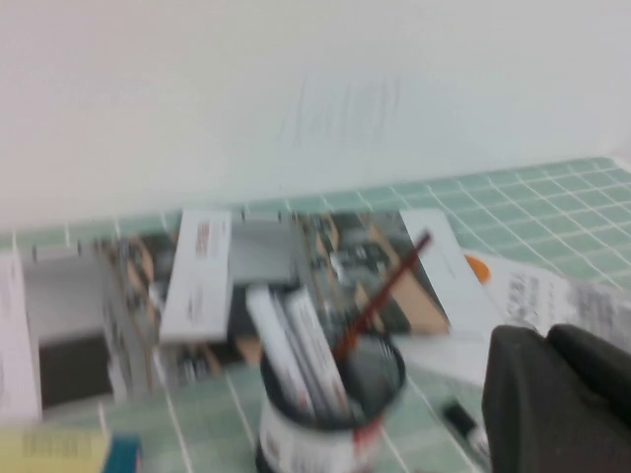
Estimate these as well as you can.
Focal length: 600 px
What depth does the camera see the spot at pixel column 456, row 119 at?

76.3 cm

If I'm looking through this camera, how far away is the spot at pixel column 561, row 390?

8.6 cm

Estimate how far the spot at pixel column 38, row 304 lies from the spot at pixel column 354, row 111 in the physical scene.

39.1 cm

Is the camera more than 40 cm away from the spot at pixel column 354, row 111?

yep

